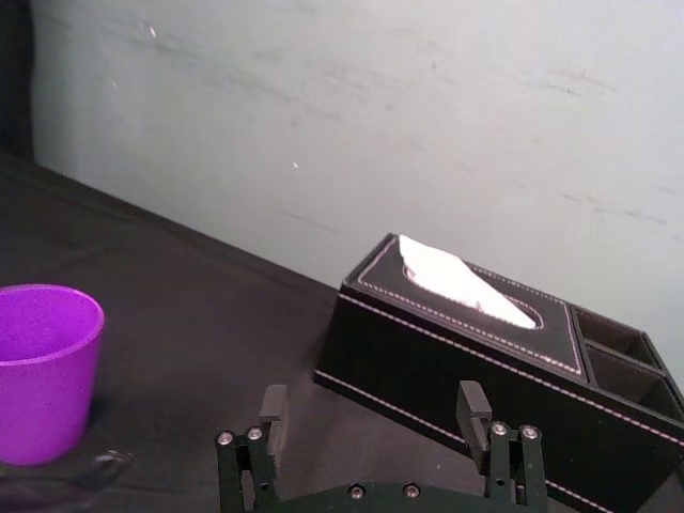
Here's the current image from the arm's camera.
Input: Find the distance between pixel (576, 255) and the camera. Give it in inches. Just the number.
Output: 24
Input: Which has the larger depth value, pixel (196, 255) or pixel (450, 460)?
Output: pixel (196, 255)
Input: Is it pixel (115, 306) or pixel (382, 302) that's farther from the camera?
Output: pixel (115, 306)
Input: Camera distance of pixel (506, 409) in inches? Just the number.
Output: 11
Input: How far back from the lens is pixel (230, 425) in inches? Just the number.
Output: 11
